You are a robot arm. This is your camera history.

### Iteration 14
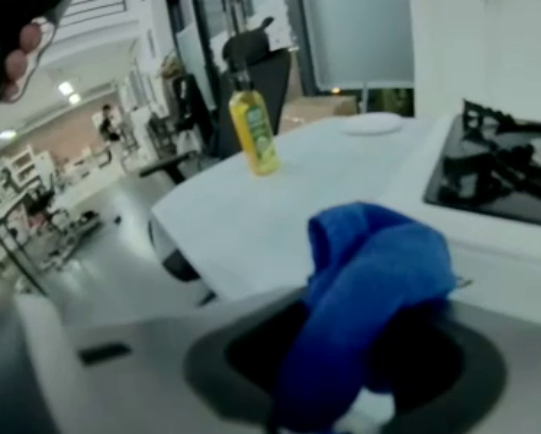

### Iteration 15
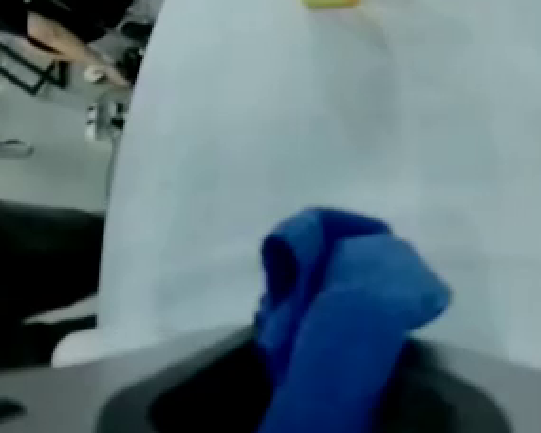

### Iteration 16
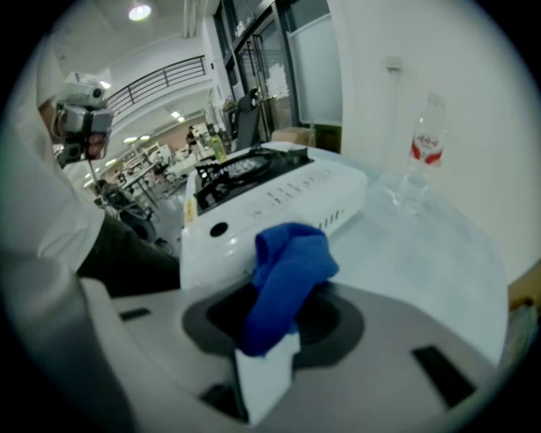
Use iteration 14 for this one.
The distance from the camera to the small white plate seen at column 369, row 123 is 18 in.
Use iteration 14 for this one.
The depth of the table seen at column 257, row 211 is 12 in.
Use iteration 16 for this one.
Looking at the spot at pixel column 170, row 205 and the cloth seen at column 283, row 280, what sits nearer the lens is the cloth seen at column 283, row 280.
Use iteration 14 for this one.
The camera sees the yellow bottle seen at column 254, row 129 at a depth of 14 in.
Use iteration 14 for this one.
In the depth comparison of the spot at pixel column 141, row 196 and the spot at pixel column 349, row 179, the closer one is the spot at pixel column 349, row 179.
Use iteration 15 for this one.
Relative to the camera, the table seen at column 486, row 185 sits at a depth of 6 in.
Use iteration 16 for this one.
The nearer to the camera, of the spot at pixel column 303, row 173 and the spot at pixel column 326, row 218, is the spot at pixel column 326, row 218.
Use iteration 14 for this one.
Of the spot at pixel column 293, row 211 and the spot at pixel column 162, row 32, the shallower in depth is the spot at pixel column 293, row 211.
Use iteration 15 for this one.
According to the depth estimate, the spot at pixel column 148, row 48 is 11 in from the camera.
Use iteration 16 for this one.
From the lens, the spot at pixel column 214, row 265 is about 4 in away.
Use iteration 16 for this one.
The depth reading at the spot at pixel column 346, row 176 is 6 in.
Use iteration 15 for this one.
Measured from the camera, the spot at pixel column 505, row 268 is 6 in away.
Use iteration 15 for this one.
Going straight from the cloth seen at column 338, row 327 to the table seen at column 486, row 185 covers 6 in.
